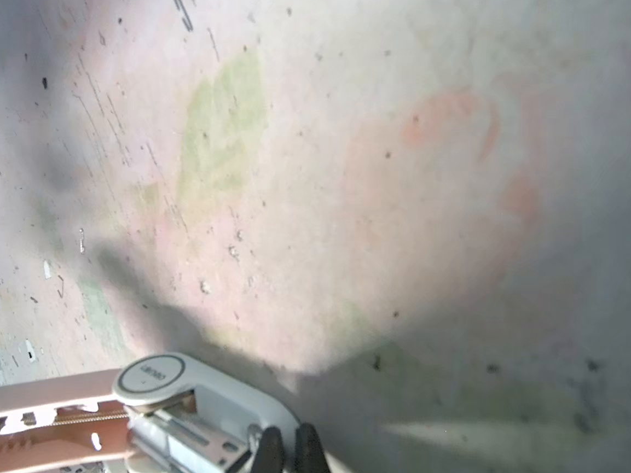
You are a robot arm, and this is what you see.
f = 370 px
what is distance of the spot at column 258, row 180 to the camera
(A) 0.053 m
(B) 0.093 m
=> B
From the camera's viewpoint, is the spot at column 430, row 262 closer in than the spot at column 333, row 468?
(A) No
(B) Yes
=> B
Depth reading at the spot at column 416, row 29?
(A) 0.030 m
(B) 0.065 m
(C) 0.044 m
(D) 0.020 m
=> B
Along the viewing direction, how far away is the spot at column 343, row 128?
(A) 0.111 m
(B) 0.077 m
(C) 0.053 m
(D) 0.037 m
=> B
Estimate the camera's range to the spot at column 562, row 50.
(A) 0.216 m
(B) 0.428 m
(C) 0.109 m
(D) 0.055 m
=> D
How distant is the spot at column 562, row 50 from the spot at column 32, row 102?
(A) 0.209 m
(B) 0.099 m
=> A
